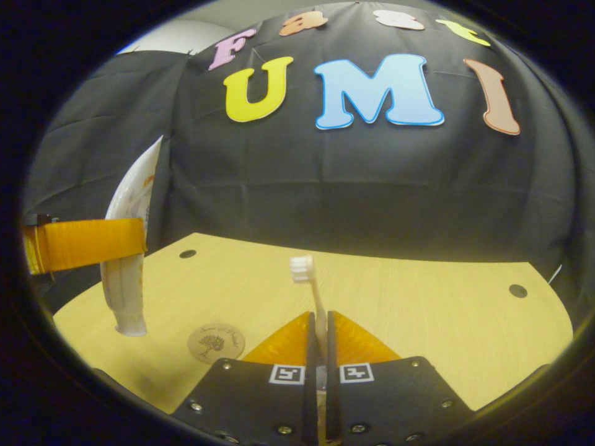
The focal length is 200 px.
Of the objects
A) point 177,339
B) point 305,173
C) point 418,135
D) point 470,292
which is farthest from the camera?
point 305,173

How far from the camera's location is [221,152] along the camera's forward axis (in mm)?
719

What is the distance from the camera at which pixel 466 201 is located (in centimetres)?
39.5

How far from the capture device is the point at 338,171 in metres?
0.55

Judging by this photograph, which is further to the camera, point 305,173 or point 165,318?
point 305,173

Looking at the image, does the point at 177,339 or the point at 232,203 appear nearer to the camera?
the point at 177,339

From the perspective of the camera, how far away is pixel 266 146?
0.63 m

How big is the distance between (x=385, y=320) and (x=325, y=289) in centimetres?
13.7

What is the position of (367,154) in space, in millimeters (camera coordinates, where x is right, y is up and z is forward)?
(188, 217, 499)

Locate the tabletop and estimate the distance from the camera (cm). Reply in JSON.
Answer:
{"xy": [431, 323], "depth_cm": 21.7}

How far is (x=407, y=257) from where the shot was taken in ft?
1.70

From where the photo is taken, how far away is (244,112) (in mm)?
635

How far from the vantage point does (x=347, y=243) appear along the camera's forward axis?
59.4cm

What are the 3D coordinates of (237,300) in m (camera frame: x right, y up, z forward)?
(-0.113, -0.158, 0.331)

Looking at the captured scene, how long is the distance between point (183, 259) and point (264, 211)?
33.5cm

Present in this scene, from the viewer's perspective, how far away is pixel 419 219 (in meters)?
0.47

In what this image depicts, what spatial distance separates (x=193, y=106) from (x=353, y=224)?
1.01 metres

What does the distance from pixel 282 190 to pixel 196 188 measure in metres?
0.47

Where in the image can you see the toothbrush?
(304,269)

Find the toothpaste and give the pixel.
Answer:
(124,289)

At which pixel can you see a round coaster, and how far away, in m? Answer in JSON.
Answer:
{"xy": [216, 343], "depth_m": 0.220}
